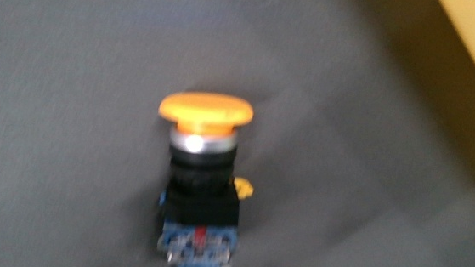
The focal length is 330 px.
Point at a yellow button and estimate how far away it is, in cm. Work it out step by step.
Pixel: (198, 113)
Opposite edges: (159, 109), (252, 118)
Span in pixels = √((252 - 159)² + (118 - 109)²) = 93 px
Actual span ≈ 4.0 cm
Distance from the camera = focal length × actual span / span in pixels = 330 × 4.0 / 93 = 14.2 cm
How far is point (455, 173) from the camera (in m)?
0.181
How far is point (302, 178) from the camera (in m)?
0.173
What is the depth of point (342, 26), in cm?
15.1
